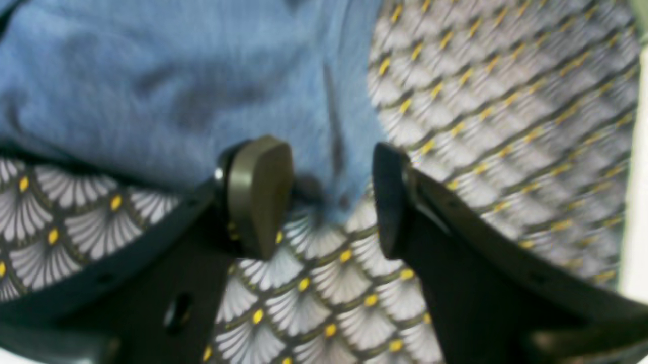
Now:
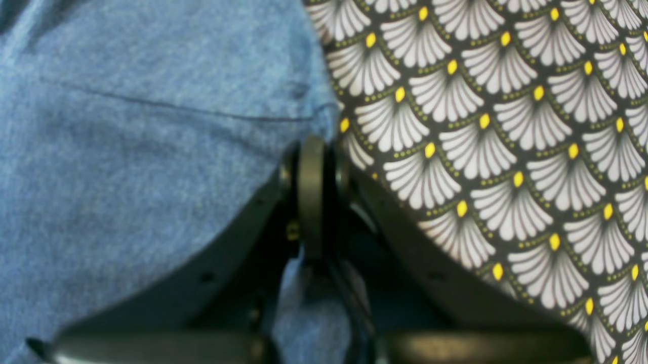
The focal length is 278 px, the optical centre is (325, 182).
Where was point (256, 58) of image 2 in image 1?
out of view
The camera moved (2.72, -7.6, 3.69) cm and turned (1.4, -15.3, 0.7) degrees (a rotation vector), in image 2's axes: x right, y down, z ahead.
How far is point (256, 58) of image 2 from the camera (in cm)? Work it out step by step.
Match in image 1: out of view, so can't triangulate
Depth by eye ~ 13.5 cm
